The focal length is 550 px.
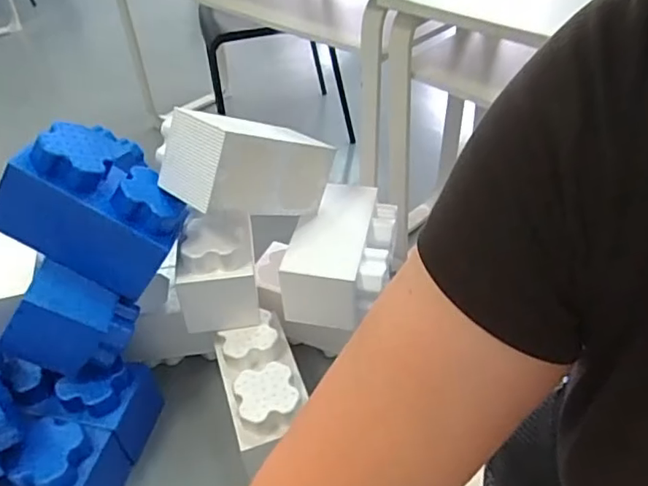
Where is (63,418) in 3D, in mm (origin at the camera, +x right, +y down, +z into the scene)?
(-501, 337, 1053)

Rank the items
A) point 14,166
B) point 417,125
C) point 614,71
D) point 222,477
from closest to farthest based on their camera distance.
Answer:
1. point 614,71
2. point 14,166
3. point 222,477
4. point 417,125

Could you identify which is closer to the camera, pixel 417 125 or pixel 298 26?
pixel 298 26

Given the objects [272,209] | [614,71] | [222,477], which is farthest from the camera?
[222,477]

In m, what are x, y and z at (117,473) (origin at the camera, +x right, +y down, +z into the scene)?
(-0.409, 0.456, 1.083)

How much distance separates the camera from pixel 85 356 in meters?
1.029

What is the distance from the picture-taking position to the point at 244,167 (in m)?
0.958

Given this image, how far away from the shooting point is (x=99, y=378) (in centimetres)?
106.4

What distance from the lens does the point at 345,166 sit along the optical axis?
197.6 cm

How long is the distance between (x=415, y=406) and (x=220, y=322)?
92.4 cm

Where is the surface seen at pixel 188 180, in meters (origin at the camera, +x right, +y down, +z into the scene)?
(-0.238, -0.109, 0.962)

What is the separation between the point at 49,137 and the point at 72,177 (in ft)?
0.247

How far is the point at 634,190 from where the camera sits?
0.198 metres

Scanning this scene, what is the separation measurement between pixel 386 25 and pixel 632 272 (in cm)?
100.1

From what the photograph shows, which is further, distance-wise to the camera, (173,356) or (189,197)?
(173,356)

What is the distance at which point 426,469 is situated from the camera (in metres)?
0.258

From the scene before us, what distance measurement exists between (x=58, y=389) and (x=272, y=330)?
42.6 centimetres

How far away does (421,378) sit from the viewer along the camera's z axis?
241 millimetres

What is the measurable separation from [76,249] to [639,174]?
1.002 metres

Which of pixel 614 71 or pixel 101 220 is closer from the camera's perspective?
pixel 614 71

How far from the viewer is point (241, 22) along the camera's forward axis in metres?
1.669

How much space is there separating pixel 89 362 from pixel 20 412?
0.654 feet

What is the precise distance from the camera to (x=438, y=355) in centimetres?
23.8
